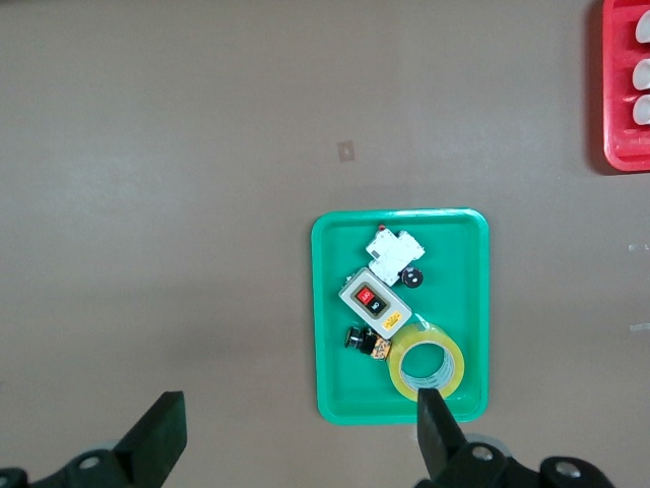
How broad is the tape at (420, 332)? (in inches) Just the number. 4.6
Quick one: depth of the green tray at (358, 393)? (in inches) Just the number. 24.9
Please report the distance between the lens and the tape at (420, 332). (in inches) Just the number. 22.6
Please estimate how far the tape at (420, 332) lies from the green tray at (358, 393). (in inches) Just the number. 6.0
